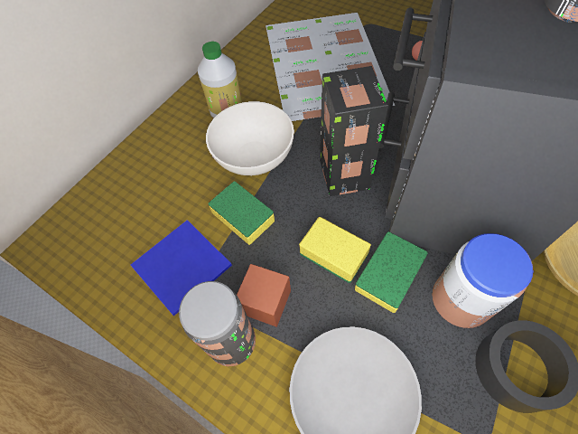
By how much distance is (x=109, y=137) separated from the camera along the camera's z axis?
80.5 centimetres

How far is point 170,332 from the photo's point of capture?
1.851ft

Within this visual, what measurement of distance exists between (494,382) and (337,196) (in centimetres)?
33.8

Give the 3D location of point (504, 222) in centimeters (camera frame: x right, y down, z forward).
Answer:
(27.0, 0.7, 50.3)

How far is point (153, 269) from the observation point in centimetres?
60.6

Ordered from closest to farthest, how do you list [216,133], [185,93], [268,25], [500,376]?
[500,376] → [216,133] → [185,93] → [268,25]

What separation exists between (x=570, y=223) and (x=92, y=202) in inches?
27.48

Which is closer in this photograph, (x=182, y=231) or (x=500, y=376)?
(x=500, y=376)

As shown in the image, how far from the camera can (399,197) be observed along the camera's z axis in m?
0.563

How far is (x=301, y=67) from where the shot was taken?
2.711 feet

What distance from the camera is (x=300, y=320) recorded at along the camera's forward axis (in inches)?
22.15

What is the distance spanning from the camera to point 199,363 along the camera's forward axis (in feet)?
1.776

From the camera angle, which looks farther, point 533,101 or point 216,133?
point 216,133

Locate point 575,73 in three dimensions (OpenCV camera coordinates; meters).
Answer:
(0.251, -0.125, 0.351)

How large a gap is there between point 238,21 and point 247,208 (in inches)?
23.05

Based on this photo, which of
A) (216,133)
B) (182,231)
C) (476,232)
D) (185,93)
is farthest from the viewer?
(185,93)

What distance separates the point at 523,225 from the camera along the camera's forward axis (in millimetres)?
497

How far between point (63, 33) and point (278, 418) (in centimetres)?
65.2

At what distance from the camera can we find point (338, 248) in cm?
57.7

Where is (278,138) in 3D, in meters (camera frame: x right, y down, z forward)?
(-0.018, -0.139, 0.714)

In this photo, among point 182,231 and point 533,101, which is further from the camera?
point 182,231

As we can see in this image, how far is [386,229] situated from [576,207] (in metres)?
0.249

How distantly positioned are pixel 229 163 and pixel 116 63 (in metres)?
0.289
